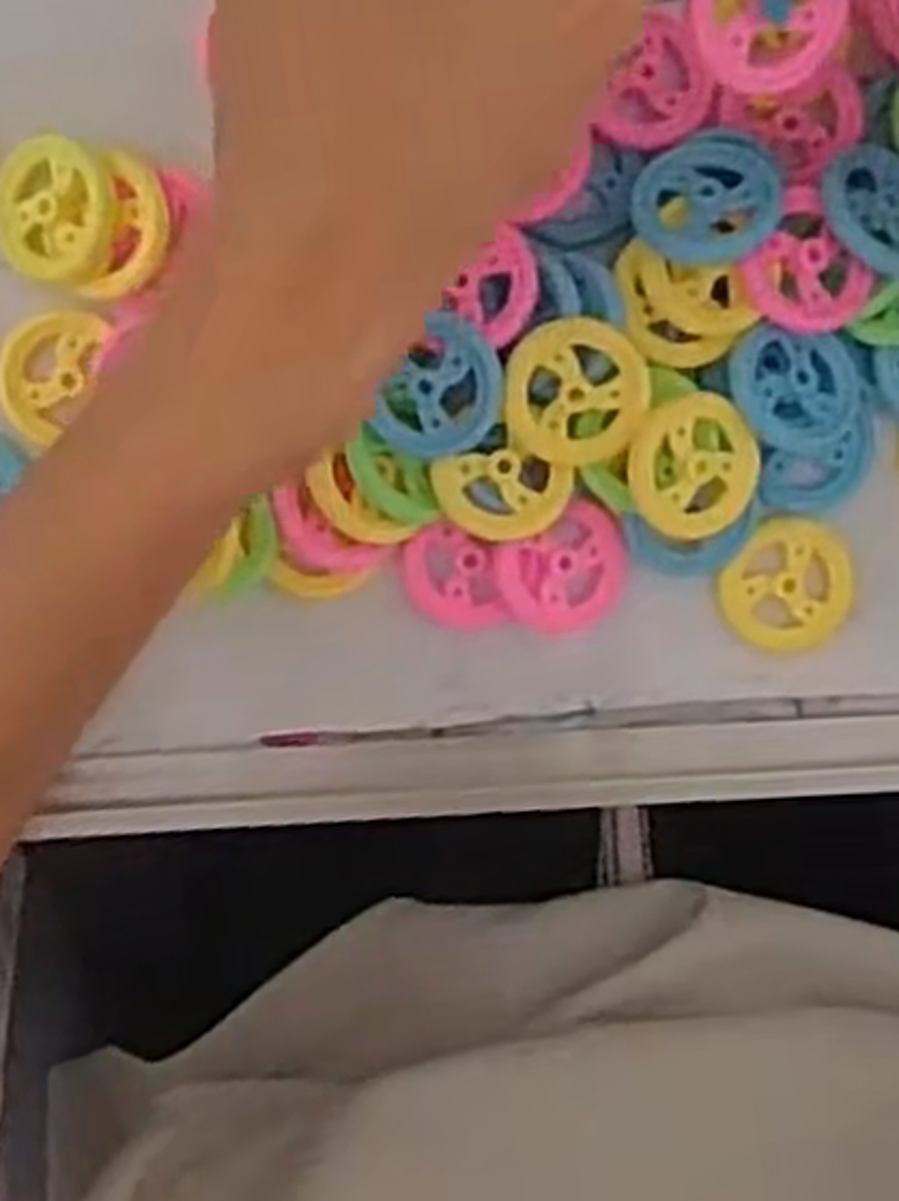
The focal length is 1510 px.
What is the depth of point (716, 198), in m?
0.304
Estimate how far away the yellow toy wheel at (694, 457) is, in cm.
31.2
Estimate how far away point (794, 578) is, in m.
0.334
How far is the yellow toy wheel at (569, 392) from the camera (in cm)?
31.0
